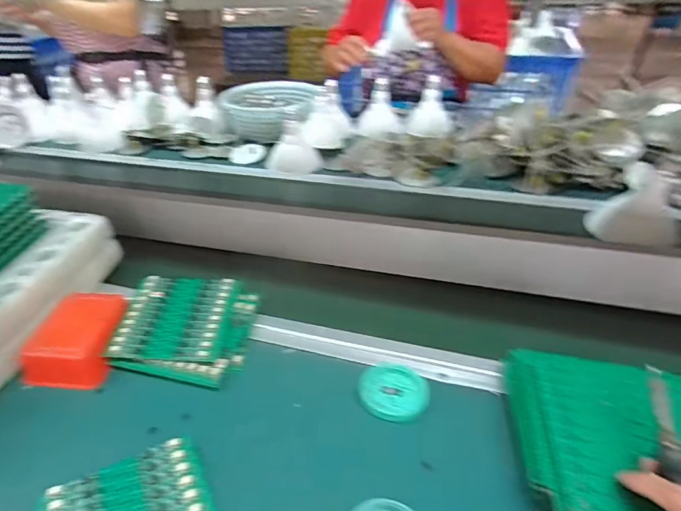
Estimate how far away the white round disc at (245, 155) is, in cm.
98.0
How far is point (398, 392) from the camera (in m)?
0.449
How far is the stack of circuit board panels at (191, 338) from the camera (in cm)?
53.2
